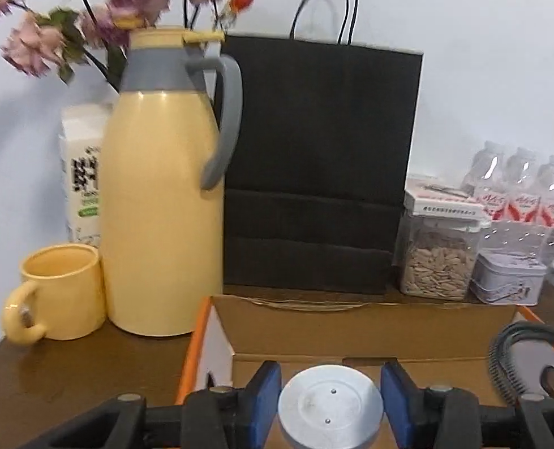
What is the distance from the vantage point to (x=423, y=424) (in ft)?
0.30

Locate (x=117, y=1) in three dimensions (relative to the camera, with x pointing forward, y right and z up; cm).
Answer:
(37.8, -17.3, 23.5)

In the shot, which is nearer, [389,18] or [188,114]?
[188,114]

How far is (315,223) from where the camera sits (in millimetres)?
547

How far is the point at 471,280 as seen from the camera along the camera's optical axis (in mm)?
585

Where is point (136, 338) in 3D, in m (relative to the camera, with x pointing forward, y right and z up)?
(0.427, -0.154, -0.119)

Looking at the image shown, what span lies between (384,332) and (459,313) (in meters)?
0.08

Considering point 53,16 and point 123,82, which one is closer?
point 123,82

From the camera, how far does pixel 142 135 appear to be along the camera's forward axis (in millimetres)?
381

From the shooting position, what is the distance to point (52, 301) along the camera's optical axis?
392 millimetres

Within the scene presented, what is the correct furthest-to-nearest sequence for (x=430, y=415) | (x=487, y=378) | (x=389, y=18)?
1. (x=389, y=18)
2. (x=487, y=378)
3. (x=430, y=415)

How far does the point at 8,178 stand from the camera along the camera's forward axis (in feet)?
2.17

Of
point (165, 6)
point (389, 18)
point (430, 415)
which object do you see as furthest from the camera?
point (389, 18)

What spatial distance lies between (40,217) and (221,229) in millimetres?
431

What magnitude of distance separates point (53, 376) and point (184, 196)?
22.0 cm

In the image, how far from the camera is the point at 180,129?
389 millimetres

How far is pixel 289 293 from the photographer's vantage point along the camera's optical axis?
22.08 inches

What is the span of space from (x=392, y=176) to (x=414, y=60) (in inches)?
5.94

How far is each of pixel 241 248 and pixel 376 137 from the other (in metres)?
0.23

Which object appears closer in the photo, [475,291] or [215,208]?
[215,208]

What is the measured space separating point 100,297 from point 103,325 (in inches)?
1.34

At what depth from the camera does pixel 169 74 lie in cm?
38.2

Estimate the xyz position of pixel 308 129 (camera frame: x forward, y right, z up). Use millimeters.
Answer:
(520, 37, 120)
